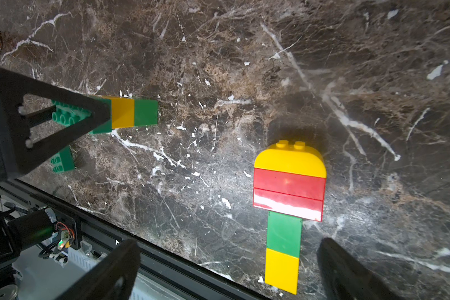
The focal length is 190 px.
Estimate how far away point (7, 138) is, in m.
0.115
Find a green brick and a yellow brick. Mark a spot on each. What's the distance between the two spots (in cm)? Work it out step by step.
Green brick: pixel (284, 227), depth ≈ 18.1 cm
Yellow brick: pixel (282, 264), depth ≈ 18.7 cm
Gap across the image ≈ 3.7 cm
Depth gap = 18.7 - 18.1 = 0.6 cm
Straight-line distance = √(gap across the image² + depth gap²) = √(3.7² + 0.6²) = 3.7 cm
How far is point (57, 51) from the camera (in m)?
0.345
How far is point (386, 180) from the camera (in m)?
0.169
